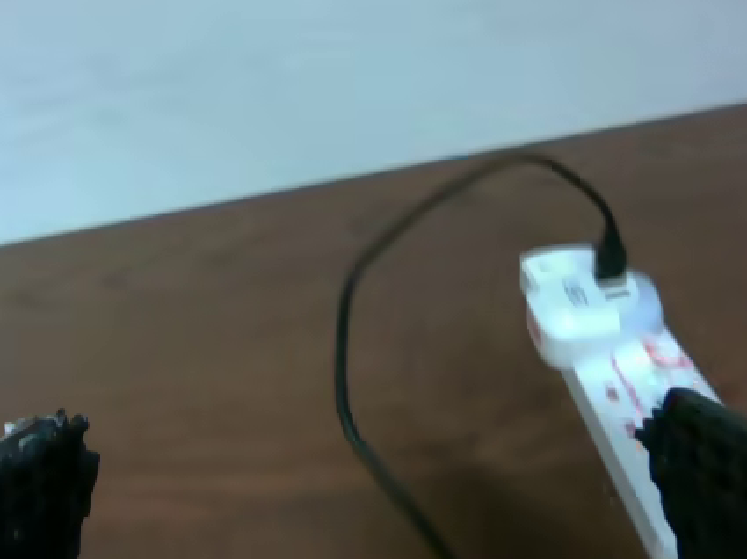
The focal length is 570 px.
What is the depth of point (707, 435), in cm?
7.7
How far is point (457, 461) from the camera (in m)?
0.32
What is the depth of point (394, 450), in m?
0.33
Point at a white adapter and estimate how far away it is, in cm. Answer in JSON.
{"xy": [603, 338], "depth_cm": 30.8}
